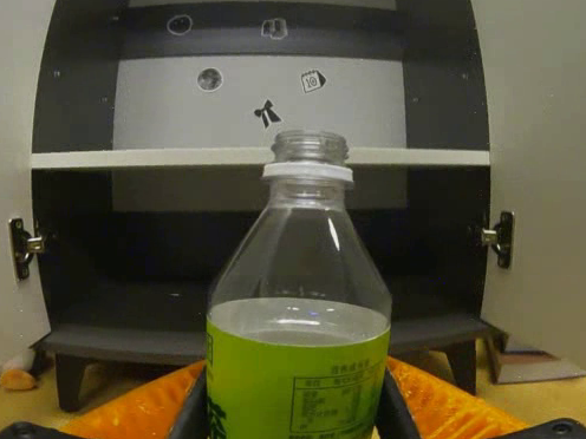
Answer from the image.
Could you figure out which of the spot at pixel (x=379, y=178) and the spot at pixel (x=233, y=305) is farther away? -> Comparing the spot at pixel (x=379, y=178) with the spot at pixel (x=233, y=305), the object at greater depth is the spot at pixel (x=379, y=178).
Work out how far the spot at pixel (x=234, y=120) is from the camera's viewpoint. (in cm) -> Measured from the camera, the spot at pixel (x=234, y=120) is 54.0 centimetres away.
From the camera, how far is the spot at pixel (x=506, y=222)? (in cm) -> The range from the camera to the spot at pixel (x=506, y=222) is 30.9 centimetres.
Please tell me the depth of the spot at pixel (x=557, y=248) as seen from the camera. (in cm) -> As far as I can tell, the spot at pixel (x=557, y=248) is 24.9 centimetres from the camera.
The spot at pixel (x=148, y=401) vs the spot at pixel (x=227, y=13), which is nearer the lens? -> Comparing how far the spot at pixel (x=148, y=401) and the spot at pixel (x=227, y=13) are from the camera, the nearer is the spot at pixel (x=148, y=401).
